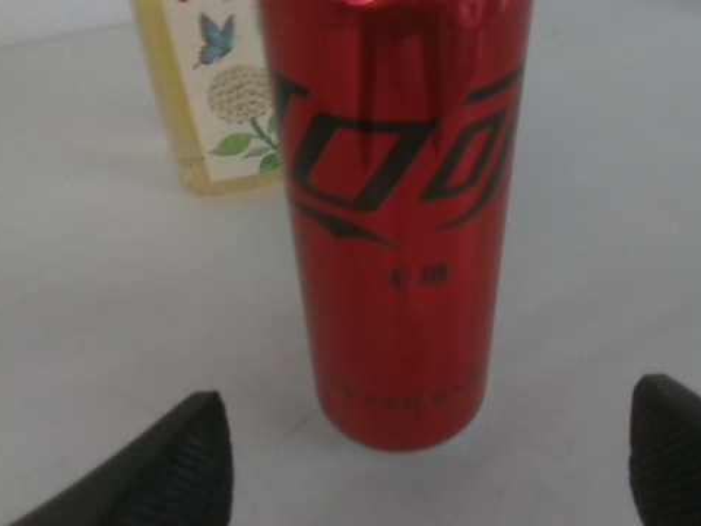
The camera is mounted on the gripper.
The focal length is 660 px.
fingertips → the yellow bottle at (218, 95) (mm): 210
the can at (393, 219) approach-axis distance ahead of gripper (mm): 41
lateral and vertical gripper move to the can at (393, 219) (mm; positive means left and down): [8, -28]
